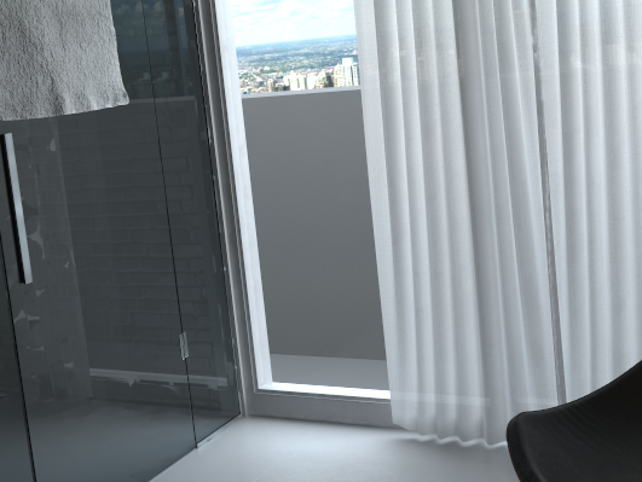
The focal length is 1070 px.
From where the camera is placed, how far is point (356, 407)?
159 inches

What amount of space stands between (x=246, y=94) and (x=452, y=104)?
86 centimetres

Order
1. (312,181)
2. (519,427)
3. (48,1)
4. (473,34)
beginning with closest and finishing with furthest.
(519,427) → (48,1) → (473,34) → (312,181)

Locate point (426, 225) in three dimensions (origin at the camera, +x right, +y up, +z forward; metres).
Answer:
(0.36, 0.06, 3.71)

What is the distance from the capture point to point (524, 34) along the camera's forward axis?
11.1 feet

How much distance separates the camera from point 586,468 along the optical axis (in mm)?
2688

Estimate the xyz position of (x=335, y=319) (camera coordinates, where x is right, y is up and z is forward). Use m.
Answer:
(0.05, -0.30, 4.05)

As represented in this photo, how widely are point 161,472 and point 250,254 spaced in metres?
0.91

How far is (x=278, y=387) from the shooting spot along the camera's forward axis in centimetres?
422

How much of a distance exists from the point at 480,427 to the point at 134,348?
1231mm

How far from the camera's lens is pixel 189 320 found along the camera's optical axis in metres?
3.91

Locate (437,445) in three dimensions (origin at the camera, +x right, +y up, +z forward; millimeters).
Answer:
(403, -712, 3786)

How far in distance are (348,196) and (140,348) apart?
36.8 inches

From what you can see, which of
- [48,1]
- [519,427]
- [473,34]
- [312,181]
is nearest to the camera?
[519,427]

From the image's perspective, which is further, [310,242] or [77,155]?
[310,242]

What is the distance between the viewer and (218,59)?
398 centimetres

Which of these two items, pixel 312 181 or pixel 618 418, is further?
pixel 312 181

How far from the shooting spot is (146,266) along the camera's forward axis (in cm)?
367

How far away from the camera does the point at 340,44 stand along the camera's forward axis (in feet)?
12.5

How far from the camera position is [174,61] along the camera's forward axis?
3.82 metres

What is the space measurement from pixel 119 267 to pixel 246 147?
79cm

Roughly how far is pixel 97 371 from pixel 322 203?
1.06 m

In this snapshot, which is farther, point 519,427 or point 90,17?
point 90,17
